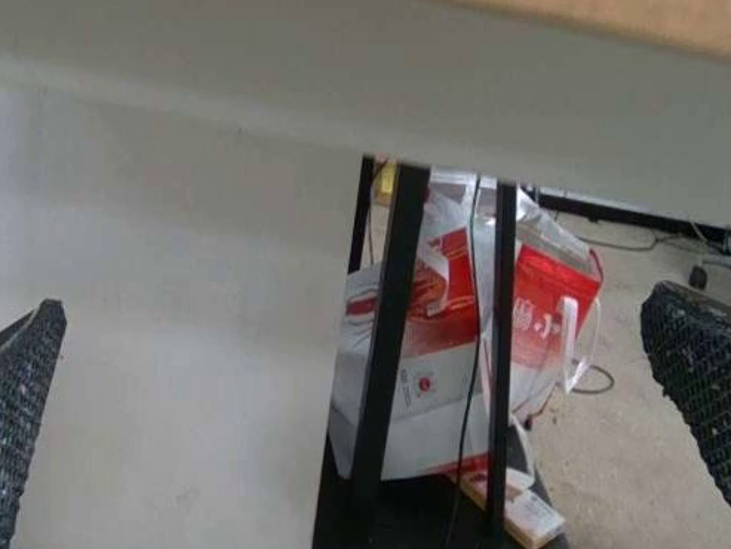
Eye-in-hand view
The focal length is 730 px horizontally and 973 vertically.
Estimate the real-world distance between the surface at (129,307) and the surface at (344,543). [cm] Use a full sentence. The distance from the surface at (129,307) to the surface at (344,543) is 41.2 cm.
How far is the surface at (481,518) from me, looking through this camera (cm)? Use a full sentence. The range from the camera to the surface at (481,518) is 117.9 cm.
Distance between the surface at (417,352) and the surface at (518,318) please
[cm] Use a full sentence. The real-world distance between the surface at (417,352) and the surface at (518,318) is approximately 25.1 cm.
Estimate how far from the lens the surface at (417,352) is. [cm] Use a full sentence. From the viewpoint of this photo, the surface at (417,352) is 111.5 cm away.
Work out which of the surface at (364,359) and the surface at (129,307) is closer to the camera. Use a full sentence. In the depth comparison of the surface at (364,359) and the surface at (129,307), the closer one is the surface at (129,307).
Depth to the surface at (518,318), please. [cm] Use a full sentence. Seen from the camera, the surface at (518,318) lies at a depth of 128.2 cm.
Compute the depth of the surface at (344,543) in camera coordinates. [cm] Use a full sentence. The surface at (344,543) appears at a camera distance of 106.5 cm.
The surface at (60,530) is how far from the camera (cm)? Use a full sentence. In this image, the depth of the surface at (60,530) is roughly 97.3 cm.
